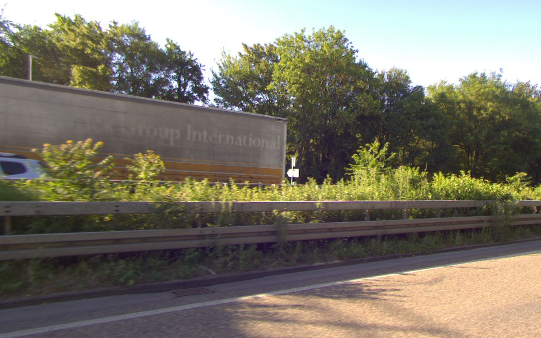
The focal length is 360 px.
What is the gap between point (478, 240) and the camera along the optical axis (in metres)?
9.47

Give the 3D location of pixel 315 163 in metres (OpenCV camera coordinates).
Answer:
(5.05, -0.54, 39.67)

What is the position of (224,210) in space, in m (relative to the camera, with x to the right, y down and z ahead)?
(-0.81, 0.71, 6.29)

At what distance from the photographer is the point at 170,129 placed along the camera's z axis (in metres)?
13.4

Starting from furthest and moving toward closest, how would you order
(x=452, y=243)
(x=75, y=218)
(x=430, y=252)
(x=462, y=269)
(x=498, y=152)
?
(x=498, y=152)
(x=452, y=243)
(x=430, y=252)
(x=462, y=269)
(x=75, y=218)

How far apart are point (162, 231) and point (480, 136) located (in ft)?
140

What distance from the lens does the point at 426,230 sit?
348 inches

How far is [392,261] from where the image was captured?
23.0 feet

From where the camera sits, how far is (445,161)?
4310 cm

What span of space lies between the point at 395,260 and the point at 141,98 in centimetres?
1012

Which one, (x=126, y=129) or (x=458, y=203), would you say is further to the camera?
(x=126, y=129)

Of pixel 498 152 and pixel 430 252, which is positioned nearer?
pixel 430 252

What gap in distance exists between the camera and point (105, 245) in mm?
5185

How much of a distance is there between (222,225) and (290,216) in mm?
1517

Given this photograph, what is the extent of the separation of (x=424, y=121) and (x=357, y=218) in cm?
3246

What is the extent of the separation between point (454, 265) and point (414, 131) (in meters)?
33.6

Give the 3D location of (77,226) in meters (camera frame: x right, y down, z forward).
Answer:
(-2.90, 0.84, 5.42)

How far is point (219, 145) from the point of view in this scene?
14.4 metres

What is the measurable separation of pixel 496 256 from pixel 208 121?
1056 cm

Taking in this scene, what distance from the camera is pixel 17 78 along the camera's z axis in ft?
36.7

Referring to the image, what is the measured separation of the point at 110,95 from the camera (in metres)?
12.5

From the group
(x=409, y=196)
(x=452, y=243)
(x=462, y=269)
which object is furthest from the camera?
(x=409, y=196)

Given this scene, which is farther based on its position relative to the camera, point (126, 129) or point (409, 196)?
point (126, 129)
